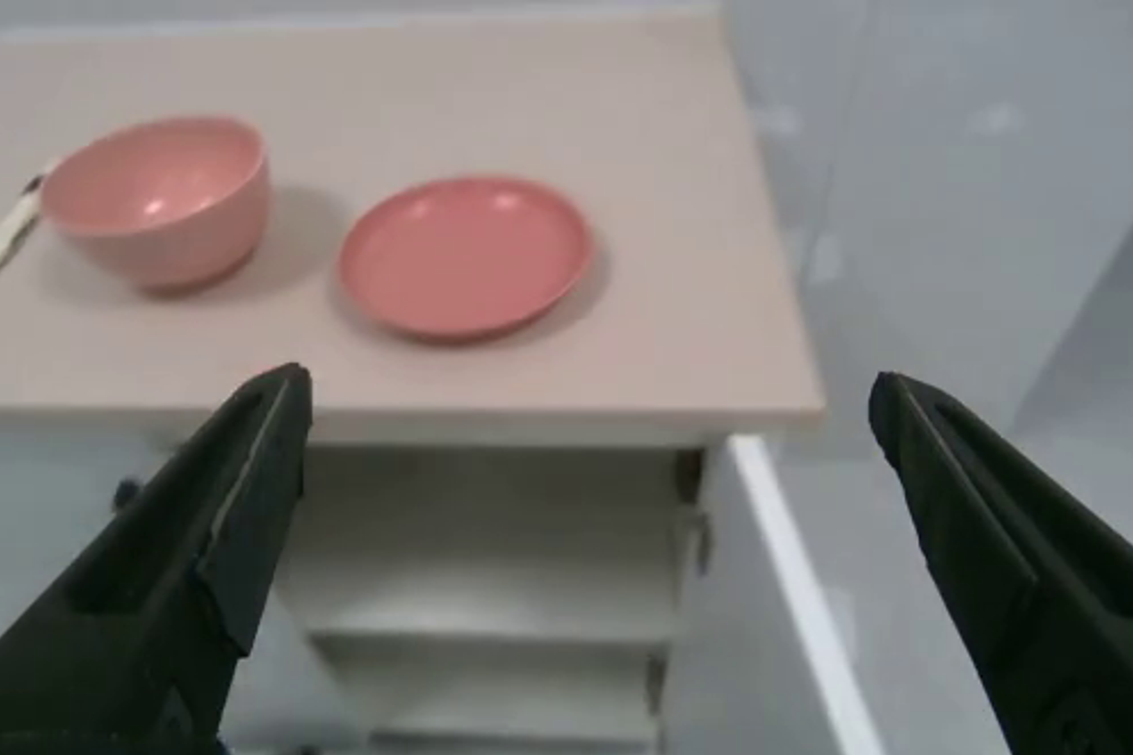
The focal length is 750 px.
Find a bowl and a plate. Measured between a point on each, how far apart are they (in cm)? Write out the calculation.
Bowl: pixel (158, 197), depth ≈ 54.5 cm
Plate: pixel (466, 254), depth ≈ 52.6 cm
Difference across the image ≈ 23.1 cm
Depth difference = 54.5 - 52.6 = 1.9 cm
Total distance = sqrt(difference across the image^2 + depth difference^2) = sqrt(23.1^2 + 1.9^2) = 23.2 cm
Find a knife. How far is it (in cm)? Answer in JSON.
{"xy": [1, 240], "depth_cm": 55.0}
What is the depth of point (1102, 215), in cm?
95.9
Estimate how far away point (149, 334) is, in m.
0.481
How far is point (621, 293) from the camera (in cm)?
49.0
